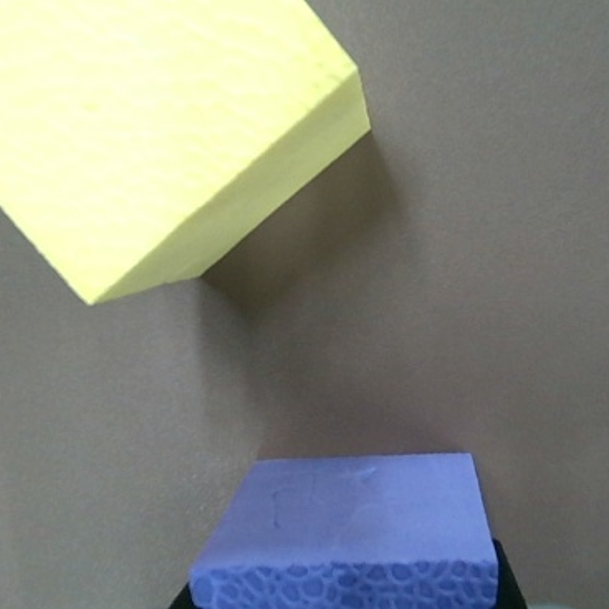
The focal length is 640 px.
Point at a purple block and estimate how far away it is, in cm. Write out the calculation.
Location: (346, 573)
Edge pixels: (192, 591), (495, 591)
Span in the image = 495 − 192 = 303 px
True span ≈ 5.7 cm
Distance = focal length × true span / span in the image = 640 × 5.7 / 303 = 12.0 cm
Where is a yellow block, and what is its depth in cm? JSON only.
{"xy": [139, 91], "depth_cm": 10.1}
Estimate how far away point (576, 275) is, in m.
0.171
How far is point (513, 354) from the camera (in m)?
0.175
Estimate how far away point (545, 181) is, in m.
0.167
